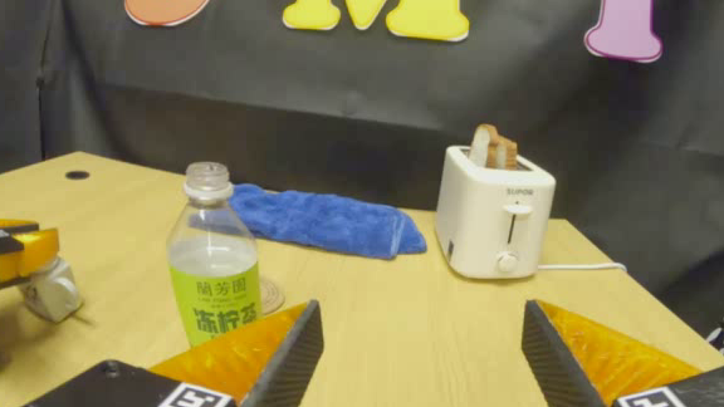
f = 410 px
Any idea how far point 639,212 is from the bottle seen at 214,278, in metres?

0.799 m.

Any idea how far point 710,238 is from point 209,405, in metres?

0.996 m.

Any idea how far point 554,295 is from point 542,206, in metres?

0.143 m.

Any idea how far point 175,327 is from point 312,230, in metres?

0.318 m.

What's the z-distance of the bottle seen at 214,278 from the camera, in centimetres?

27.6 cm.

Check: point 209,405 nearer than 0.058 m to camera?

No.

